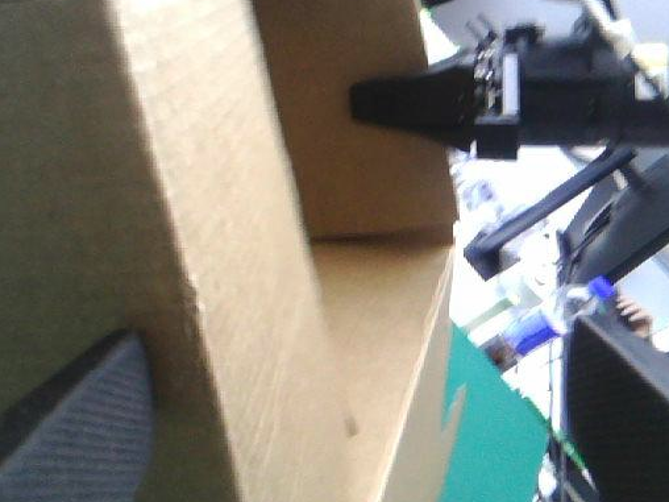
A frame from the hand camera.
[request] what is distance of the spot at (279, 57) to the camera
(Unit: centimetres) Tell me briefly.
[reply] The spot at (279, 57) has a depth from the camera of 34.0cm.
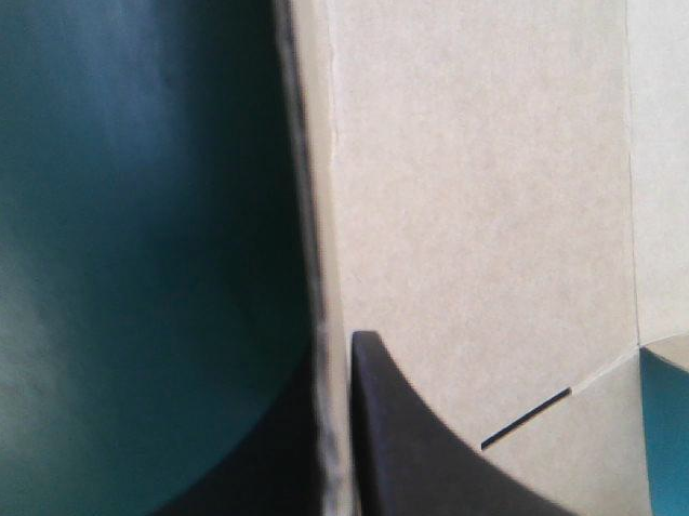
[request] what is distance of the spot at (49, 120) to the camera
(Unit: centimetres) Tell me briefly.
[reply] The spot at (49, 120) has a depth from the camera of 18.0cm.
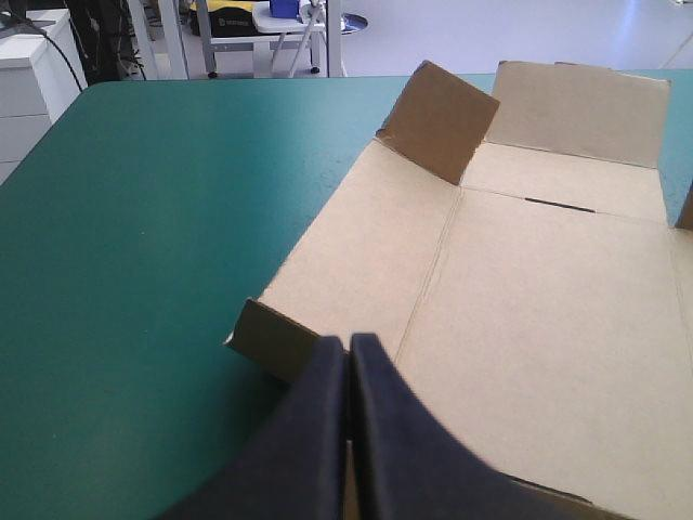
[request] what is distance of the spot at (62, 335) to the camera
(Unit: centimetres) Tell me briefly.
[reply] The spot at (62, 335) has a depth from the camera of 36.8cm.
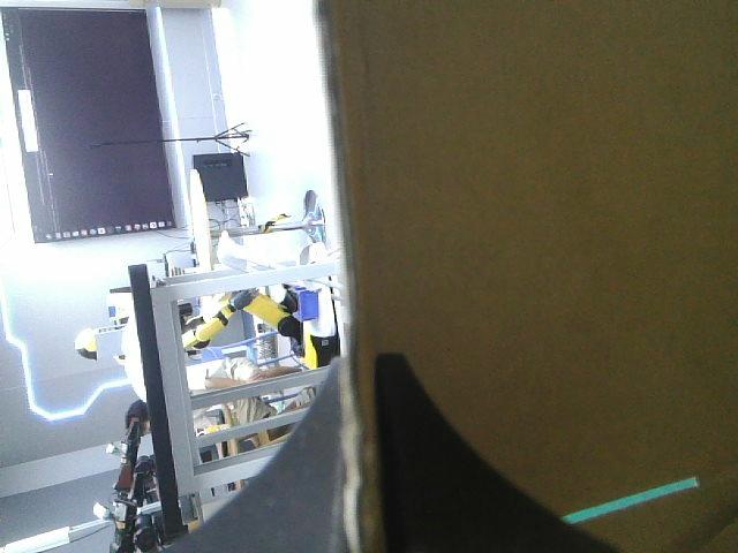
[request] what is distance of the spot at (203, 164) to the camera
(Unit: centimetres) Tell me briefly.
[reply] The spot at (203, 164) has a depth from the camera of 512.4cm.
